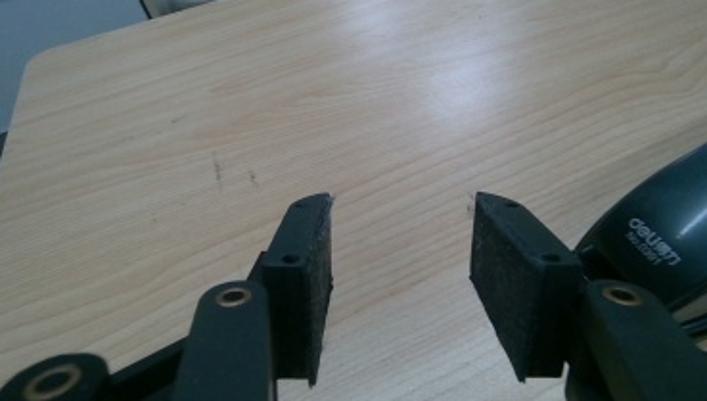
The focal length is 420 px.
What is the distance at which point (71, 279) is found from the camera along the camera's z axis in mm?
230

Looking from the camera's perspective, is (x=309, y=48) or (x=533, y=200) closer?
(x=533, y=200)

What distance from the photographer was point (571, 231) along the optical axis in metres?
0.210

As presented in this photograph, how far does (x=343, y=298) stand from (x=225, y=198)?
0.344ft

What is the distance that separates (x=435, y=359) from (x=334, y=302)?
0.054 metres

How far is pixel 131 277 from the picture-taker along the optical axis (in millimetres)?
226

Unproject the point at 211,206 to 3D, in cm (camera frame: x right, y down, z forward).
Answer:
(-8.6, 0.3, 25.4)

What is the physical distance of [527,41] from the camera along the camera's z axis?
332 millimetres

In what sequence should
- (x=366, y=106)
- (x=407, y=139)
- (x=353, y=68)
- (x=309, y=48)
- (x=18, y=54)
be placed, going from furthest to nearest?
(x=18, y=54)
(x=309, y=48)
(x=353, y=68)
(x=366, y=106)
(x=407, y=139)

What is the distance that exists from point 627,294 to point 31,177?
0.355 meters

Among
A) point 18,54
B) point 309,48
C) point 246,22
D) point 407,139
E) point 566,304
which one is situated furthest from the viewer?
point 18,54

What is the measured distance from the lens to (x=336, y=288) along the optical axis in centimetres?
20.6

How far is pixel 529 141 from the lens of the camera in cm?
25.7

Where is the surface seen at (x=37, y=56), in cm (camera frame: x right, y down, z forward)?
(-32.0, -14.5, 42.4)

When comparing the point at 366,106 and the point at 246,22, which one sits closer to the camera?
the point at 366,106

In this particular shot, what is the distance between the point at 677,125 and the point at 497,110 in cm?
10.7

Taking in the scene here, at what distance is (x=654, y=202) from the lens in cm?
14.7

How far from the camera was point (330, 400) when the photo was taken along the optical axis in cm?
17.2

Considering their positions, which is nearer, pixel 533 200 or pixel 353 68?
pixel 533 200

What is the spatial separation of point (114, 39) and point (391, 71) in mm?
301

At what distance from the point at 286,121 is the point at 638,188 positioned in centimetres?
22.0

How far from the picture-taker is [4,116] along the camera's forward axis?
1228 millimetres

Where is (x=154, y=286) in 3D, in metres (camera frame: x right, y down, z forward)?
(-0.105, 0.046, 0.220)
